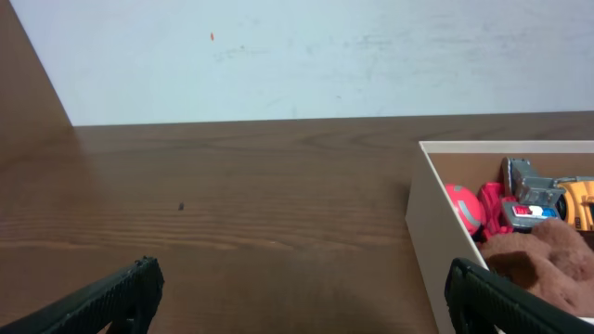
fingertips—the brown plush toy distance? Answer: ~19.3 centimetres
